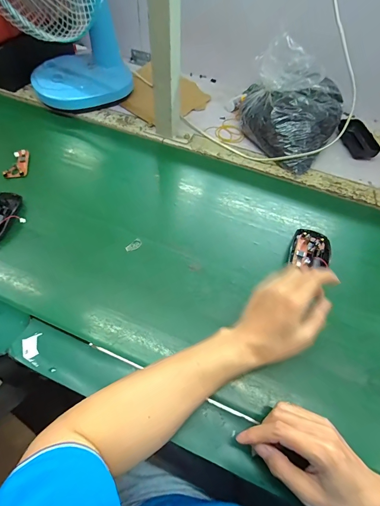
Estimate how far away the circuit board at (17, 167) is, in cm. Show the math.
Endpoints: (19, 150), (19, 178)
Physical size ≈ 5.2 cm
Size in pixels = 178 − 150 = 28 px
Focal length ≈ 290 px
Depth = focal length × physical size ÷ size in pixels = 290 × 5.2 ÷ 28 = 53.9 cm
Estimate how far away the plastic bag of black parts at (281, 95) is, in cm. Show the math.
Endpoints: (255, 60), (336, 129)
Physical size ≈ 20.8 cm
Size in pixels = √((336 − 255)² + (129 − 60)²) = 106 px
Depth = focal length × physical size ÷ size in pixels = 290 × 20.8 ÷ 106 = 56.9 cm
